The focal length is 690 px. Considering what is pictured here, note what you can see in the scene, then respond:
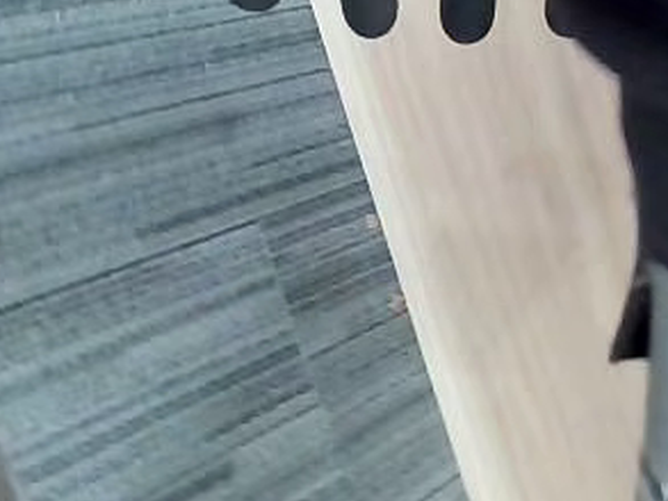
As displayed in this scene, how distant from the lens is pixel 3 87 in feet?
1.85

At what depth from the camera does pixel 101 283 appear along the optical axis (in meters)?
0.59

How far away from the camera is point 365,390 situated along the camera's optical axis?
693 millimetres

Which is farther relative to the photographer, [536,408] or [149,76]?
[536,408]

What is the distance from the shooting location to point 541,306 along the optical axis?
0.69 meters

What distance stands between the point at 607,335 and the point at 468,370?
179 millimetres

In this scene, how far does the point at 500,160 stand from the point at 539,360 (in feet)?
0.68

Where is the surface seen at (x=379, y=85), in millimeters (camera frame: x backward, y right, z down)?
(-620, 41, -151)

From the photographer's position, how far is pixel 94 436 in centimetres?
59.7

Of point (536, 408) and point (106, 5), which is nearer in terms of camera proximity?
point (106, 5)

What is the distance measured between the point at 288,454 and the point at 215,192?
0.24 metres

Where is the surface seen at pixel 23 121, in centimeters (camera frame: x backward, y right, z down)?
(-56.9, -23.5, -10.2)

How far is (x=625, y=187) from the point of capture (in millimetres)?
737

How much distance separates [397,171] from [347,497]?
30.7 cm

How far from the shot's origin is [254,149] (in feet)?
2.11

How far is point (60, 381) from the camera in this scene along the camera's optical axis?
0.59 m

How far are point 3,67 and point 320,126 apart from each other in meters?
0.26

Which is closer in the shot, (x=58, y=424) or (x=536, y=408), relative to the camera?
(x=58, y=424)

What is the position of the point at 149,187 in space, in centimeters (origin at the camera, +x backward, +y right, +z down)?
(-60.8, -15.1, -5.5)

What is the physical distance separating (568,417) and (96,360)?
446 millimetres

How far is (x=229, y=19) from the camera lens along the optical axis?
0.63 meters
